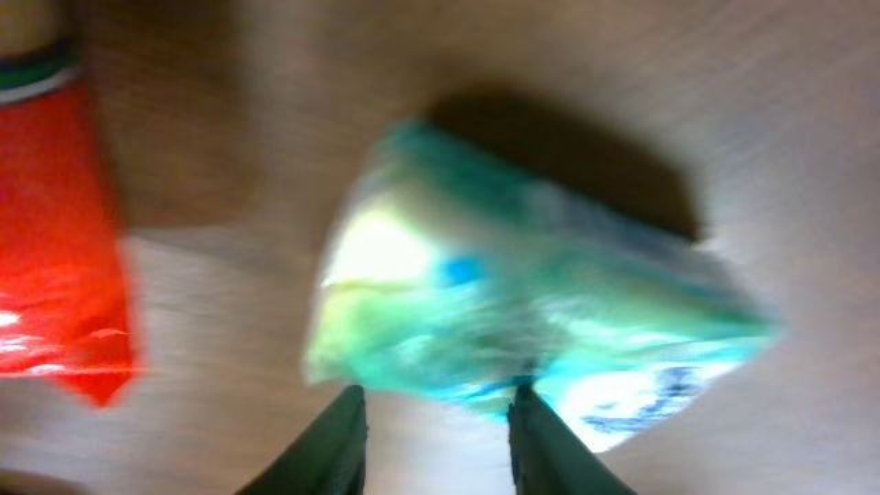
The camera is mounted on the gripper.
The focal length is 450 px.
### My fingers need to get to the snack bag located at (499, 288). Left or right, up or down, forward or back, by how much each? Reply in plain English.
Looks like 1.1 centimeters to the right, 3.4 centimeters up and 0.8 centimeters back.

